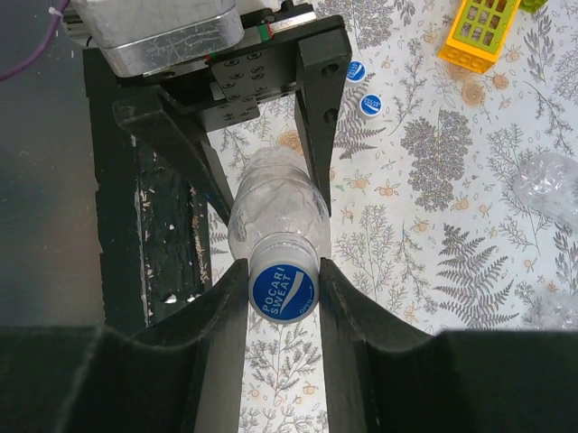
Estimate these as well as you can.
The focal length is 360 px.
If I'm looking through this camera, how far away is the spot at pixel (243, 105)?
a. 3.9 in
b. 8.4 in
b
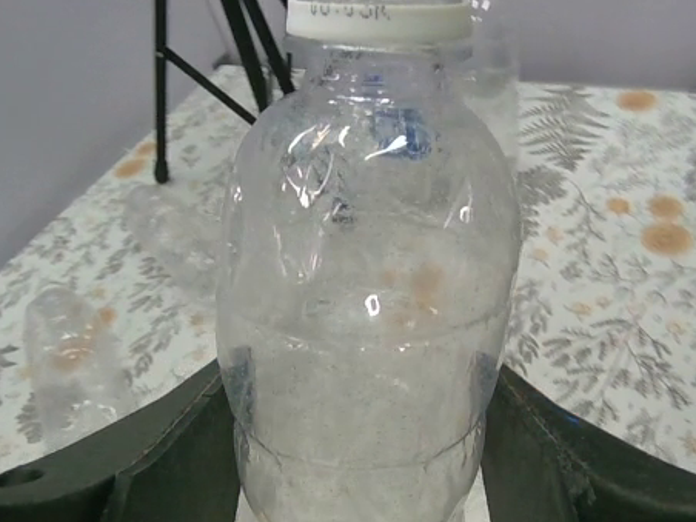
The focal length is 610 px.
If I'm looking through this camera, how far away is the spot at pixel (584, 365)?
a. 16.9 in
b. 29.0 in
a
